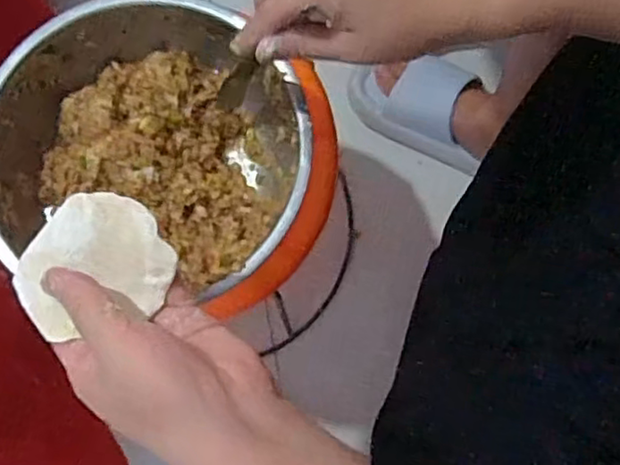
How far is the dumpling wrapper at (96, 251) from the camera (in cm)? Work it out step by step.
Edges: (14, 271), (177, 271)
Physical size: about 8.1 cm
Size in the image = 177 - 14 = 163 px
Focal length: about 650 px
Depth = focal length * physical size / size in the image = 650 * 8.1 / 163 = 32.3 cm
